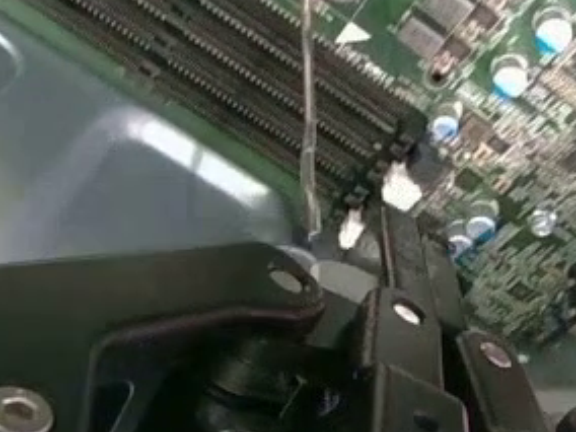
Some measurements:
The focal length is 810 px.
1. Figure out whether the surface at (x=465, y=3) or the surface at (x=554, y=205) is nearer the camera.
The surface at (x=465, y=3) sits closer.
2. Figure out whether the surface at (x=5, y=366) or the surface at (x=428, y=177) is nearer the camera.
The surface at (x=5, y=366) sits closer.
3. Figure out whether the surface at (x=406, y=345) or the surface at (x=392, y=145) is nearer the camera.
The surface at (x=406, y=345) sits closer.
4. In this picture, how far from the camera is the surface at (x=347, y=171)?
Close to 0.225 m.
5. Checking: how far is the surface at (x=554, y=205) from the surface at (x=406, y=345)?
approx 0.129 m
